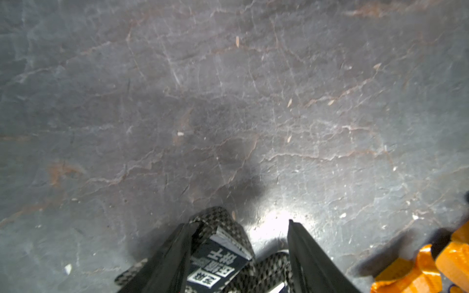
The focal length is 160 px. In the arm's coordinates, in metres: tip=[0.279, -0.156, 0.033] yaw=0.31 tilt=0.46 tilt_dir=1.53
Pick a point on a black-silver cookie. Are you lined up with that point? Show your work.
Black-silver cookie: pixel (218, 256)
Spot straight below the gripper: (234, 225)
Gap right in the picture ≈ -0.011 m
Gap up in the picture ≈ -0.012 m
Picture right, in the arm's axes = (cos(yaw), sin(yaw)) = (cos(0.31), sin(0.31)) = (0.952, 0.305)
Picture up, in the arm's axes = (-sin(yaw), cos(yaw)) = (-0.305, 0.952)
Move = gap right × picture right + gap up × picture up = -0.011 × (0.952, 0.305) + (-0.012) × (-0.305, 0.952) = (-0.007, -0.015) m
Target = tip + move = (0.279, -0.156) + (-0.007, -0.015) = (0.272, -0.171) m
Length of the move = √((-0.007)² + (-0.015)²) = 0.017 m
Lined up (within 0.02 m)? 0.017 < 0.02, so yes
